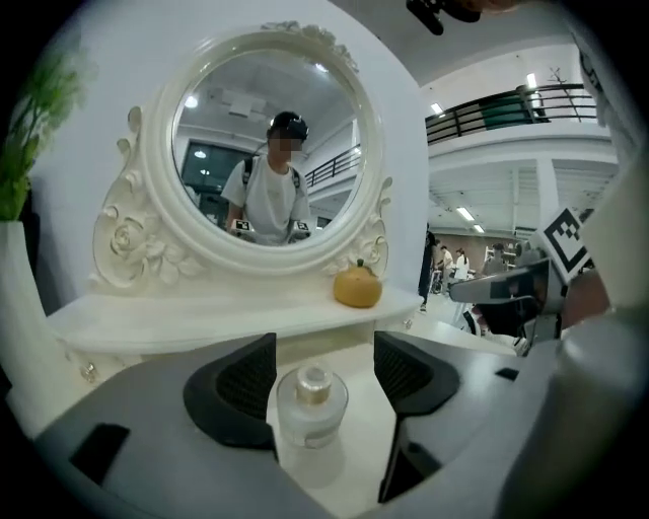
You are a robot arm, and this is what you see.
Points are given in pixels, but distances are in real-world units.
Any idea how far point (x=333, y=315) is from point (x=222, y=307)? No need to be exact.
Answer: 18 cm
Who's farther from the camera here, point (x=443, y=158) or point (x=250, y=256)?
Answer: Point (x=443, y=158)
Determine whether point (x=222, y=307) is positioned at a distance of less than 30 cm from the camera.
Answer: Yep
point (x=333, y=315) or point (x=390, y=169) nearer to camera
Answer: Point (x=333, y=315)
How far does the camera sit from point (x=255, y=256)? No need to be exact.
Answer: 25 cm
